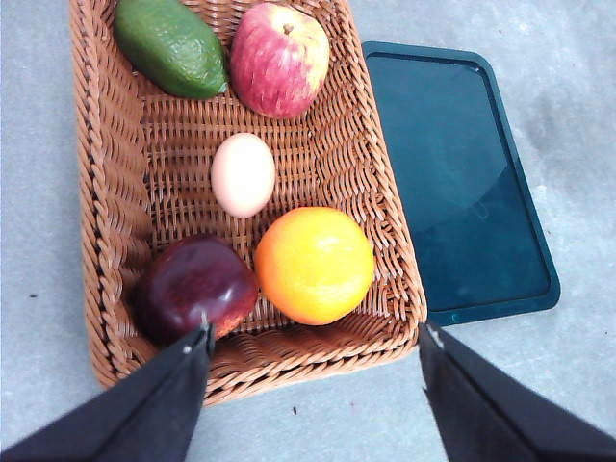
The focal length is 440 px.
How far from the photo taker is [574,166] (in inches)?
18.76

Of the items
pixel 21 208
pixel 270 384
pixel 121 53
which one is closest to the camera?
pixel 270 384

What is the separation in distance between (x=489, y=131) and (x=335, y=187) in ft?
0.66

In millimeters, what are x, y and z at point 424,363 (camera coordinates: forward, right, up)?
(118, 28, -36)

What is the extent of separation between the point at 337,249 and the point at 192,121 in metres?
0.15

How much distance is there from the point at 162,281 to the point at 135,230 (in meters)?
0.06

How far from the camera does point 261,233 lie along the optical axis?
32.4 centimetres

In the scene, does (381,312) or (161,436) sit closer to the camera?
(161,436)

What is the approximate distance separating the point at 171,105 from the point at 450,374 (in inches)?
11.64

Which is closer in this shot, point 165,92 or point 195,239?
point 195,239

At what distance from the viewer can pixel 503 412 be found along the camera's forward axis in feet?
0.27

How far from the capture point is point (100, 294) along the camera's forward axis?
22.8 cm

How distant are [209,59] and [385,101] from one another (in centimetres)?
17.5

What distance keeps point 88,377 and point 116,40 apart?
221 mm

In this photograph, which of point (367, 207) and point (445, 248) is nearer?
point (367, 207)

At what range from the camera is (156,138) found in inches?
12.40

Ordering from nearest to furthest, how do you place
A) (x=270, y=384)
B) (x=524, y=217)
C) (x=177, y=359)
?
(x=177, y=359) < (x=270, y=384) < (x=524, y=217)

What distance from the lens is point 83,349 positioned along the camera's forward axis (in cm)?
27.1

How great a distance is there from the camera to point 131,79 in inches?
12.43

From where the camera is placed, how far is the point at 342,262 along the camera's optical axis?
266 millimetres

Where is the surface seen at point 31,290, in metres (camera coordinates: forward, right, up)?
(0.271, -0.178, -0.037)

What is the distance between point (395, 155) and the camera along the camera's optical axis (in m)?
0.39

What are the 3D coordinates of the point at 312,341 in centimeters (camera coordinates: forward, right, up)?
(27.8, -0.5, -7.1)
